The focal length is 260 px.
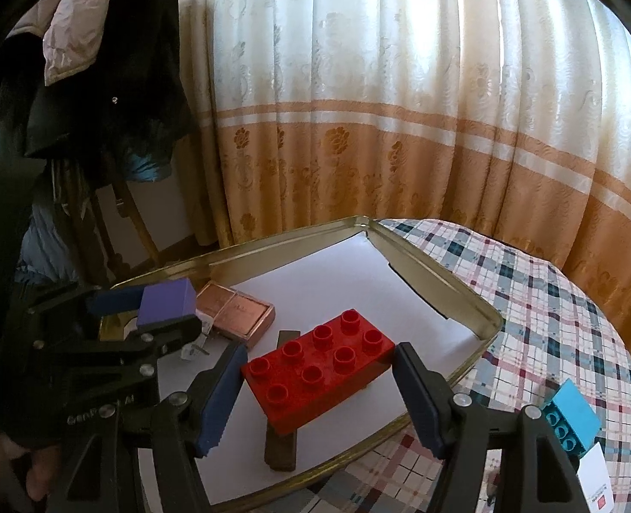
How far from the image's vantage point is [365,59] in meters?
0.54

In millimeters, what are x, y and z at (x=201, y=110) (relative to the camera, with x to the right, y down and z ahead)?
(-460, -600, 884)

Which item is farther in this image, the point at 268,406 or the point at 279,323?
the point at 279,323

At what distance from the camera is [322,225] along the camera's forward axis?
0.923 ft

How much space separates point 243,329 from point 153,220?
51.11 inches

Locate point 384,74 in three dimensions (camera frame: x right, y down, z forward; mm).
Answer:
(148, -401, 464)

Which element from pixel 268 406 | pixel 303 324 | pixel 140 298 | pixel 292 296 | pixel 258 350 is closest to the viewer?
pixel 268 406

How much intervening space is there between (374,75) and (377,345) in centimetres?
69.3

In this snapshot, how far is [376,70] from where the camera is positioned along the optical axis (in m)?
0.55

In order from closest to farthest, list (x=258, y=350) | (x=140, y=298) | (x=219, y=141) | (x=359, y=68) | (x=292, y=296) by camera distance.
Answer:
(x=140, y=298) < (x=258, y=350) < (x=292, y=296) < (x=359, y=68) < (x=219, y=141)

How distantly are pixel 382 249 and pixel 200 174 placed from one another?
112.3 cm

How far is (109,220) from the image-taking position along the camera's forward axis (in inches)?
36.26

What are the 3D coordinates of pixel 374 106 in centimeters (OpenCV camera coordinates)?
(15.4, -40.2, 60.8)

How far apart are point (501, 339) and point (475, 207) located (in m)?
0.39

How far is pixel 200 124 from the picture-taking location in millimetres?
920

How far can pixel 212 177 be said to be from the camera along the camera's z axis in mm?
1045

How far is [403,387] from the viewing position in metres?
0.09

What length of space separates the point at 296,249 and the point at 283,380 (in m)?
0.19

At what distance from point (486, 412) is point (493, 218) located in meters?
0.55

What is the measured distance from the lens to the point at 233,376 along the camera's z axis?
0.304ft

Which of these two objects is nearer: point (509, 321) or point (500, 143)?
point (509, 321)

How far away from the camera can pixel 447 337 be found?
0.20 m

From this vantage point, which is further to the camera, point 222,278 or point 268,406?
point 222,278
